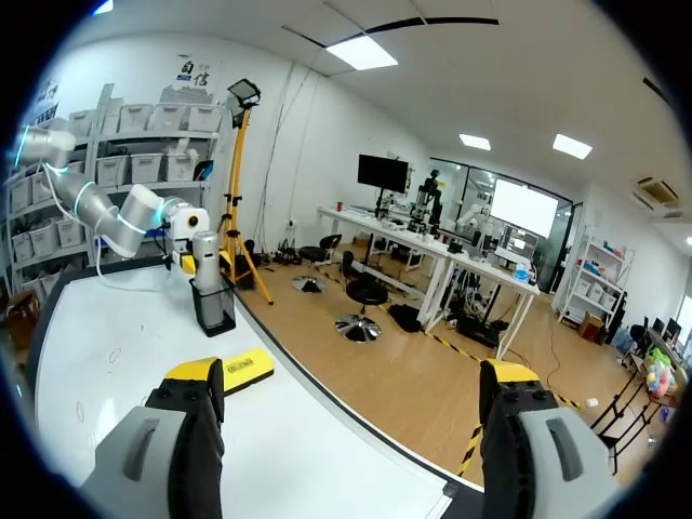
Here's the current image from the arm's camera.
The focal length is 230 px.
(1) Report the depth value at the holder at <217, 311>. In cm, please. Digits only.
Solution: 37.6
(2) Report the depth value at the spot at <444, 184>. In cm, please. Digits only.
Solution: 475.9
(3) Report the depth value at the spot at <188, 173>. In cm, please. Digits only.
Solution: 138.9
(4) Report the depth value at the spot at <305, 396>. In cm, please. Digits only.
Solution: 31.0
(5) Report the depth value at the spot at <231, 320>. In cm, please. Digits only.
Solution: 41.7
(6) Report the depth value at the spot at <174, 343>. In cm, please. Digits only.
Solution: 31.8
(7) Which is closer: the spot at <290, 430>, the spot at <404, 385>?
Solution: spot at <290, 430>
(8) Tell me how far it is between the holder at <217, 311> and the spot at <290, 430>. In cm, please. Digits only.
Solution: 25.7
